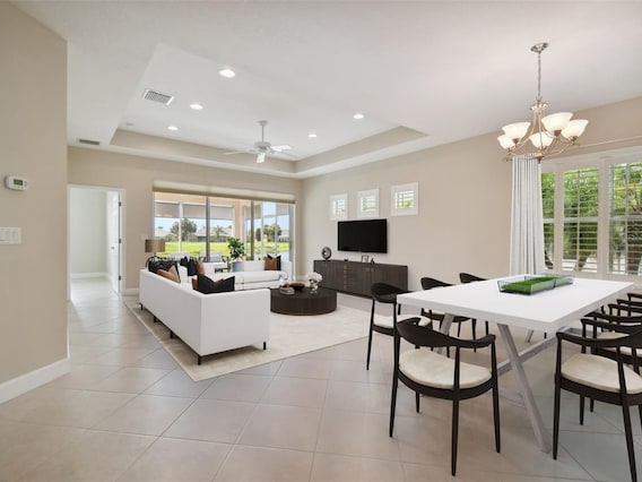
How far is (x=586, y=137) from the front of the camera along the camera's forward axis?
457 centimetres

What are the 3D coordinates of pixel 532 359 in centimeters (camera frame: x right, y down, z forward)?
(217, 121, 345)

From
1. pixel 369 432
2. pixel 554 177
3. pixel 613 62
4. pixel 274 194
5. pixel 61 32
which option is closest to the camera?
pixel 369 432

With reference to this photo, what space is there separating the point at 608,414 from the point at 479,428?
991mm

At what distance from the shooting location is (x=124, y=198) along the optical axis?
6586 millimetres

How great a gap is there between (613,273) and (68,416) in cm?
604

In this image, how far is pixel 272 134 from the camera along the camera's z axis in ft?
21.0

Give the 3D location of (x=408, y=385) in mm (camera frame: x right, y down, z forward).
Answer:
(521, 864, 1985)

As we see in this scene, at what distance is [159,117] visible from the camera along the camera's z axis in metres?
5.48

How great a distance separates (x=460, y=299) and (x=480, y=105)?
124 inches

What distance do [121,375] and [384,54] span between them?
3.82 meters

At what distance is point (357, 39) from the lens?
285 centimetres

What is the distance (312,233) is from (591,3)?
7.14 m

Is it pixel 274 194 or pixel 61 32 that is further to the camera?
pixel 274 194

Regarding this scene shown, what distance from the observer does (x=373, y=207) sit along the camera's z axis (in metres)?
7.42

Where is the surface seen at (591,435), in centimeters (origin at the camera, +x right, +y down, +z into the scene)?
(173, 124, 217)

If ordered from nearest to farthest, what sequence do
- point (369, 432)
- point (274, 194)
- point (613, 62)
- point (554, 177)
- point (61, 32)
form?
point (369, 432) → point (61, 32) → point (613, 62) → point (554, 177) → point (274, 194)

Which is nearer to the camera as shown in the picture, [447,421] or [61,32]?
[447,421]

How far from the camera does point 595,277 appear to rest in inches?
179

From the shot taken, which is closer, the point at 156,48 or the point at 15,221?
the point at 15,221

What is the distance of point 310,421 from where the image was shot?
7.38ft

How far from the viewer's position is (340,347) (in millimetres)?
3706

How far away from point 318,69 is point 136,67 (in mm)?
1887
